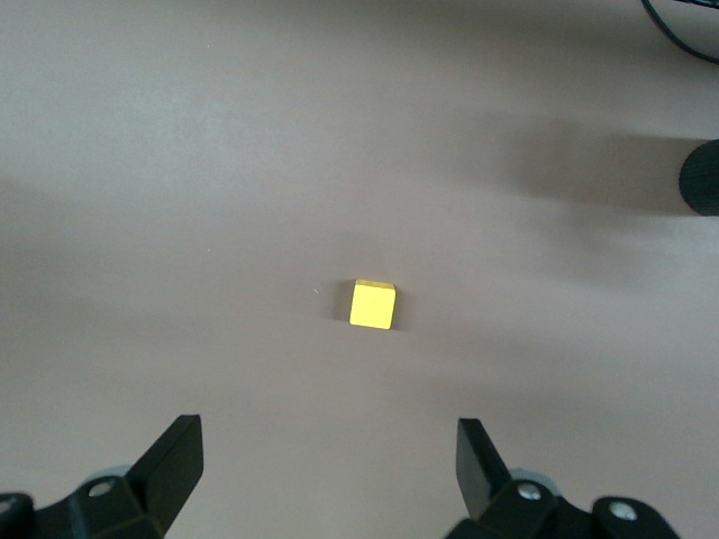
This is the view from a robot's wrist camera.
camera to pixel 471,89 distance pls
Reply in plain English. By my estimate, pixel 471,89 is 53.5 centimeters from the camera.
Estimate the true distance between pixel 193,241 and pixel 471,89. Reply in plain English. Pixel 193,241 and pixel 471,89 sit about 40.2 centimeters from each other.
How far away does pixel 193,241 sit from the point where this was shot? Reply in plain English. The z-distance from the camera to pixel 193,241 is 56.7 centimeters.
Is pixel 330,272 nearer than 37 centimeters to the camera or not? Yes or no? no
